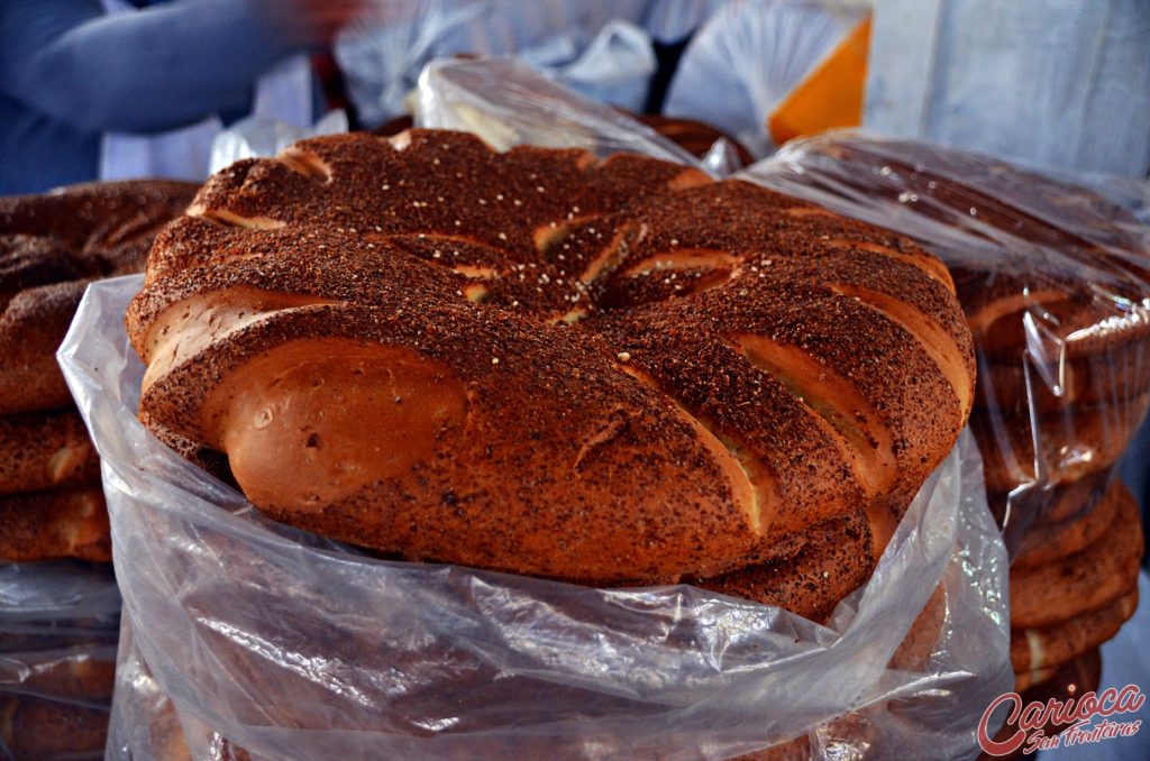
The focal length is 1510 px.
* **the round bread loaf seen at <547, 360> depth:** 65.4 cm.
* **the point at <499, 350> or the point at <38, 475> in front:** The point at <499, 350>.
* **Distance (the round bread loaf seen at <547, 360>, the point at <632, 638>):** 12.4 cm.
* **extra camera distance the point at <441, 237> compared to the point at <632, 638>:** 10.0 cm.
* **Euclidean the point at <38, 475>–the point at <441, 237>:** 25.8 cm.
